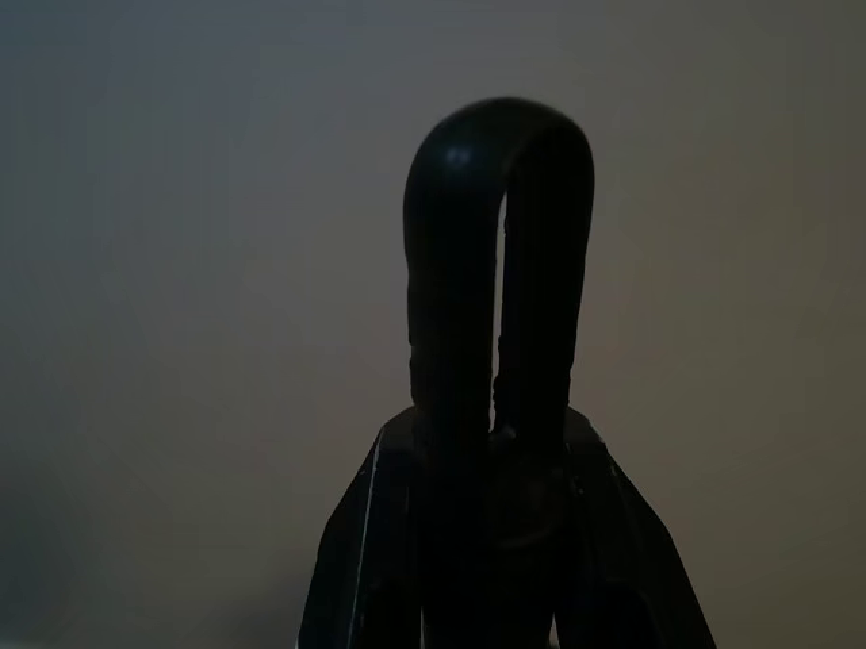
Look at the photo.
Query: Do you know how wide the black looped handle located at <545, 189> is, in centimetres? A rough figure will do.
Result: Roughly 2cm.
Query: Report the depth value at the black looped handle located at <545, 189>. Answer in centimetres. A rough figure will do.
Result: Roughly 6cm.
